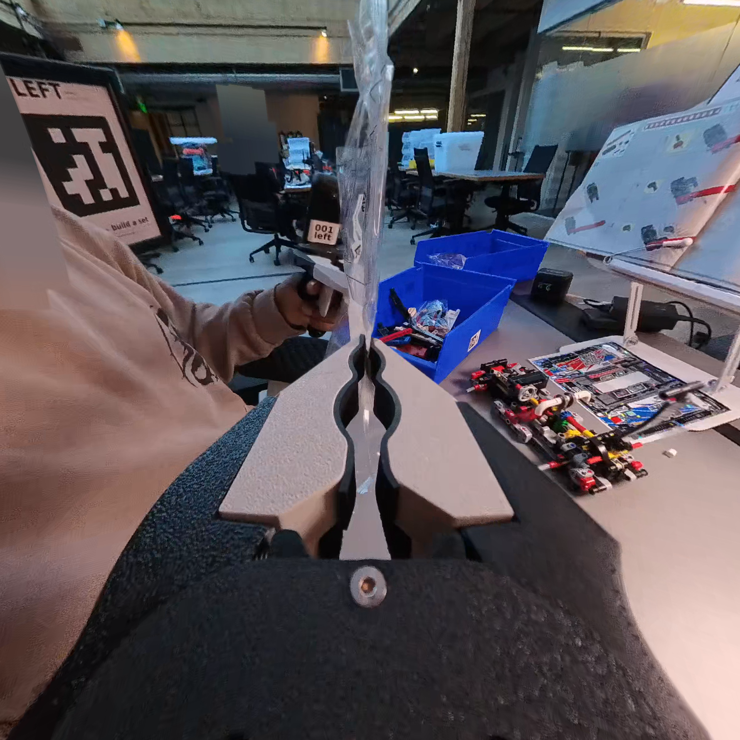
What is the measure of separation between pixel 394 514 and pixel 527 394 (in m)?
0.381

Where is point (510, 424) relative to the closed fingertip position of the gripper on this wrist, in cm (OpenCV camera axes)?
(18.8, 8.8, 26.4)

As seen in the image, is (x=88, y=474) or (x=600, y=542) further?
(x=88, y=474)

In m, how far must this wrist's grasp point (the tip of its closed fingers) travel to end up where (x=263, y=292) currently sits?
0.348

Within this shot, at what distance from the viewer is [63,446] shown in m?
0.198

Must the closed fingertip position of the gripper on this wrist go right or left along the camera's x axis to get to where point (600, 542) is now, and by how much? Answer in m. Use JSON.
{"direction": "right", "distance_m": 0.044}

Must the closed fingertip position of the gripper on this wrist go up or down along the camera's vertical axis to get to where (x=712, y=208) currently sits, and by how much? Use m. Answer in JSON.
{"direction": "up", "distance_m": 0.180}

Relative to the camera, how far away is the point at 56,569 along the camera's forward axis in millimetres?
177

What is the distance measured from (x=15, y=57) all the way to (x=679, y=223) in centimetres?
97.6

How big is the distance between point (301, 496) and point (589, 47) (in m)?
6.629

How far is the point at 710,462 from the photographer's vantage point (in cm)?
36.3

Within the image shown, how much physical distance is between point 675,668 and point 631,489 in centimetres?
15.7

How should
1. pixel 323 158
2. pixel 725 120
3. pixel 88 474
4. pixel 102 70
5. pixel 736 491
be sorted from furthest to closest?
pixel 323 158 → pixel 102 70 → pixel 725 120 → pixel 736 491 → pixel 88 474

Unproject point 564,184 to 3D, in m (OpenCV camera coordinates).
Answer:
(3.046, -2.919, 4.873)

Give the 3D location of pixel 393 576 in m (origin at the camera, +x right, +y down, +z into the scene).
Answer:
(0.004, 0.034, 0.051)

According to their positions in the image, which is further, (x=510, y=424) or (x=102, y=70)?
(x=102, y=70)

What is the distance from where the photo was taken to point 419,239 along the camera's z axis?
168.94 inches

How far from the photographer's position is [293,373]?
515 mm

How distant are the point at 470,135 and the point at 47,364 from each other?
16.655 feet

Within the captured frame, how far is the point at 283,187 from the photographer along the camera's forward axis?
2.966 m

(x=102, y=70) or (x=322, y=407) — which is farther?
(x=102, y=70)

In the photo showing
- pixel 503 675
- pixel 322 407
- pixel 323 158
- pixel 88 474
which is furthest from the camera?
pixel 323 158

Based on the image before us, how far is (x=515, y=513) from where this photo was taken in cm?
6.5

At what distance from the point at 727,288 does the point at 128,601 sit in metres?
0.547

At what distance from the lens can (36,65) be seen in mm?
491

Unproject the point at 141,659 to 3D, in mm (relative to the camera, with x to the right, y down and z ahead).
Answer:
(-31, 39, 42)

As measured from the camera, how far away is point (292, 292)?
0.417 meters
